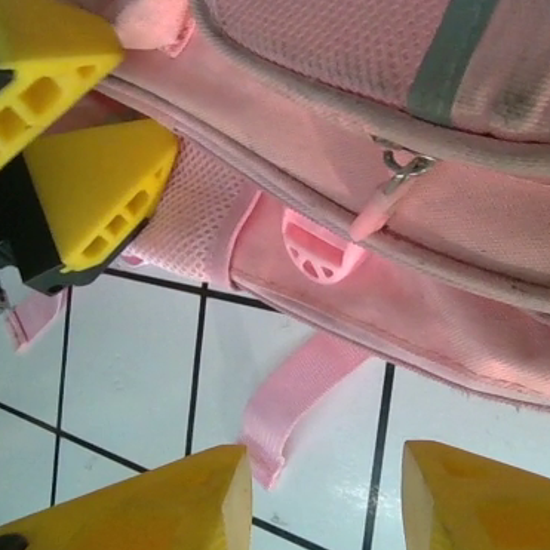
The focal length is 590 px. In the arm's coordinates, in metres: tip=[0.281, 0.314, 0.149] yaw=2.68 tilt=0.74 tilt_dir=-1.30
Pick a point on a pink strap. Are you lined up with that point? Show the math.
Pink strap: at (326, 359)
Spot straight below the gripper: (470, 396)
Offset right in the image ≈ -0.076 m
Offset up in the image ≈ 0.001 m
Image right, in the arm's axes = (cos(yaw), sin(yaw)) = (cos(2.68), sin(2.68)) = (-0.895, 0.445)
Image up, in the arm's axes = (-sin(yaw), cos(yaw)) = (-0.445, -0.895)
Move = offset right · image right + offset up · image up = -0.076 · (-0.895, 0.445) + 0.001 · (-0.445, -0.895) = (0.068, -0.035) m
New position = tip + move = (0.281, 0.314) + (0.068, -0.035) = (0.349, 0.279) m
Distance to move = √(0.068² + (-0.035)²) = 0.076 m
Lined up (within 0.02 m)? 0.076 ≥ 0.02, so no
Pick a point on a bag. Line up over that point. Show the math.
Bag: at (521, 95)
Spot straight below the gripper: (470, 396)
Offset right in the image ≈ 0.028 m
Offset up in the image ≈ 0.063 m
Image right, in the arm's axes = (cos(yaw), sin(yaw)) = (cos(2.68), sin(2.68)) = (-0.895, 0.445)
Image up, in the arm's axes = (-sin(yaw), cos(yaw)) = (-0.445, -0.895)
Move = offset right · image right + offset up · image up = 0.028 · (-0.895, 0.445) + 0.063 · (-0.445, -0.895) = (-0.053, -0.044) m
New position = tip + move = (0.281, 0.314) + (-0.053, -0.044) = (0.228, 0.270) m
Distance to move = √((-0.053)² + (-0.044)²) = 0.069 m
Already lined up (within 0.02 m)? 0.069 ≥ 0.02, so no
